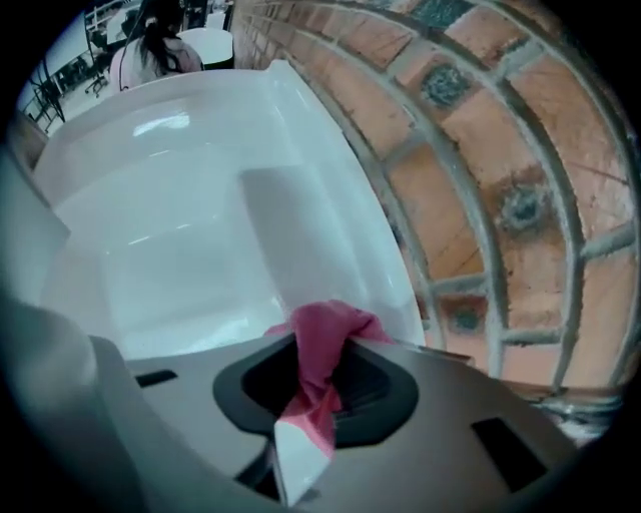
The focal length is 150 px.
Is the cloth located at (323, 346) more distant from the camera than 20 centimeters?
nope

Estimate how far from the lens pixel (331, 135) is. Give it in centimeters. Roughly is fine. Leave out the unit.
16

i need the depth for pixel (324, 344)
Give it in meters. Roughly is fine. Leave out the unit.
0.09

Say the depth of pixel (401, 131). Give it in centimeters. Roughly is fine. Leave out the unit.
10

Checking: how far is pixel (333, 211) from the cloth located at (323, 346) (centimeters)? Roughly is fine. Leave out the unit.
12

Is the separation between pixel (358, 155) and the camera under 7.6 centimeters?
nope

